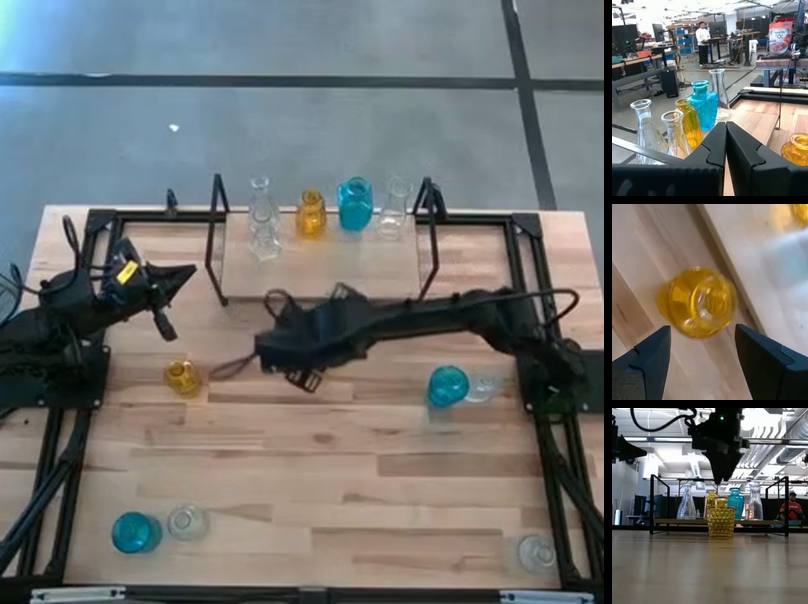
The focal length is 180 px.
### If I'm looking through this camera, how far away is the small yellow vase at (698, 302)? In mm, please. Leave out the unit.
150

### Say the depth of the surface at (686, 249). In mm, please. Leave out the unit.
244

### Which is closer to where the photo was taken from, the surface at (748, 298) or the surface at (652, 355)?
surface at (652, 355)

